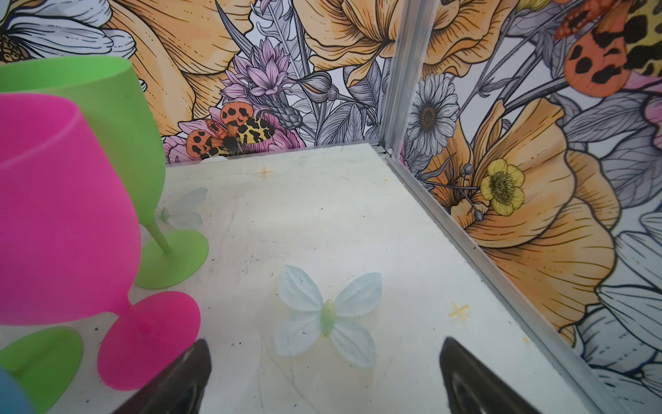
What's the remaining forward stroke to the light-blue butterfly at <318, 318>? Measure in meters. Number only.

0.089

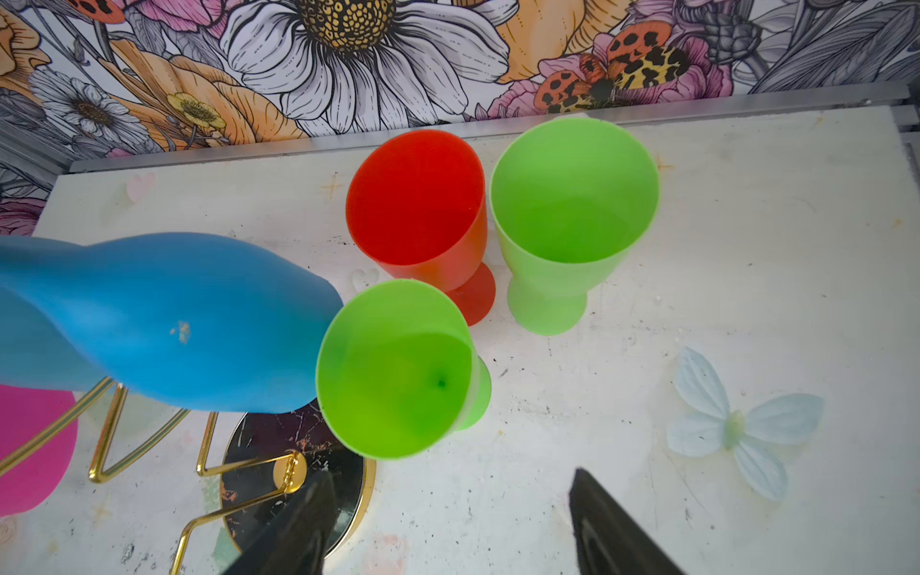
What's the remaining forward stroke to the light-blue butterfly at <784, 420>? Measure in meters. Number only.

0.126

